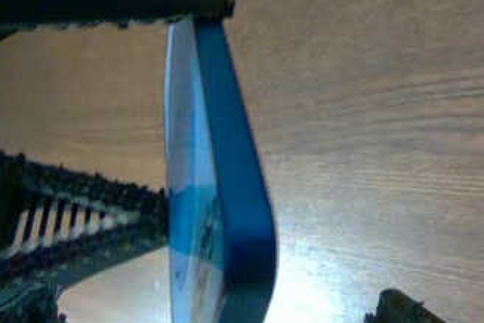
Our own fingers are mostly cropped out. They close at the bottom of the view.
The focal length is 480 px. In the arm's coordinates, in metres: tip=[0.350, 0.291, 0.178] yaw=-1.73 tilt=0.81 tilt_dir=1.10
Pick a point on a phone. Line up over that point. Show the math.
Phone: pixel (221, 255)
Where the gripper would land: (218, 310)
Offset right in the picture ≈ 0.020 m
Offset up in the picture ≈ 0.026 m
Picture right, in the arm's axes = (cos(yaw), sin(yaw)) = (cos(-1.73), sin(-1.73)) = (-0.159, -0.987)
Picture up, in the arm's axes = (-sin(yaw), cos(yaw)) = (0.987, -0.159)
Move = offset right × picture right + offset up × picture up = 0.020 × (-0.159, -0.987) + 0.026 × (0.987, -0.159) = (0.022, -0.024) m
New position = tip + move = (0.350, 0.291) + (0.022, -0.024) = (0.372, 0.267) m
Length of the move = √(0.022² + (-0.024)²) = 0.033 m
Already lined up (within 0.02 m)? 0.033 ≥ 0.02, so no
